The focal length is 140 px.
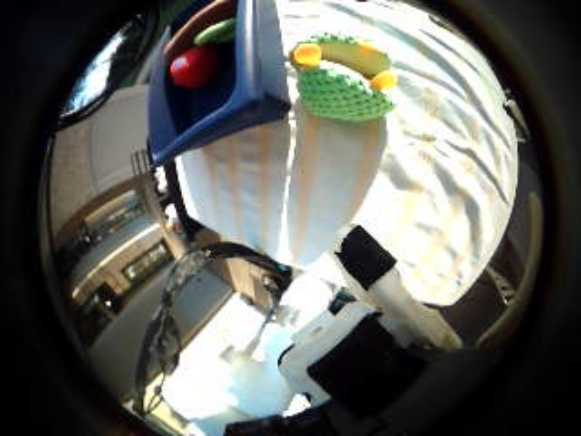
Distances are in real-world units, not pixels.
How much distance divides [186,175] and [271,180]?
0.270m

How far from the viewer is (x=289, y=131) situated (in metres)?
0.150

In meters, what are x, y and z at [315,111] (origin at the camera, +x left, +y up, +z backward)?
(-0.024, 0.091, -0.103)

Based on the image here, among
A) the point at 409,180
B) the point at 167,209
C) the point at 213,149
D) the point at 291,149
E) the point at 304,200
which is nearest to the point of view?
the point at 409,180

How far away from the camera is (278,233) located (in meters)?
0.231

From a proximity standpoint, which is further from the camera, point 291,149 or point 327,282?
point 327,282

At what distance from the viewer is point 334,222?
0.176 meters

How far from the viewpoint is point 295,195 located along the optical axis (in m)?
0.185

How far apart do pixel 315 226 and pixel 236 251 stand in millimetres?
169

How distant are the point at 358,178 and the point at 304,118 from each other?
0.091 metres

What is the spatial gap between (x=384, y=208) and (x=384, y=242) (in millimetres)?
49

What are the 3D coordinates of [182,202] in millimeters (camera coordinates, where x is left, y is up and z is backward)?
(416, 46, -454)

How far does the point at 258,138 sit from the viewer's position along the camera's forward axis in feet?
0.564

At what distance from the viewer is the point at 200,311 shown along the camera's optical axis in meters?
2.318

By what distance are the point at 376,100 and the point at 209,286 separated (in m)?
3.986

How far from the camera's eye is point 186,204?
36.2 centimetres

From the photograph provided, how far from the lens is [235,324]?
2270mm

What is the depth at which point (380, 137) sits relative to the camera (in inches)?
4.33

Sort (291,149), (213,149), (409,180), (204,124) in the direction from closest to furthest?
(204,124) < (409,180) < (291,149) < (213,149)

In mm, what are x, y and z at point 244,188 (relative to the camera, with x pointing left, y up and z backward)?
(74, 44, -222)

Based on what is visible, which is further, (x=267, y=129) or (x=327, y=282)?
(x=327, y=282)

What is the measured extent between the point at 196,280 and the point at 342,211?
415.9cm

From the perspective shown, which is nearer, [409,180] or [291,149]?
[409,180]
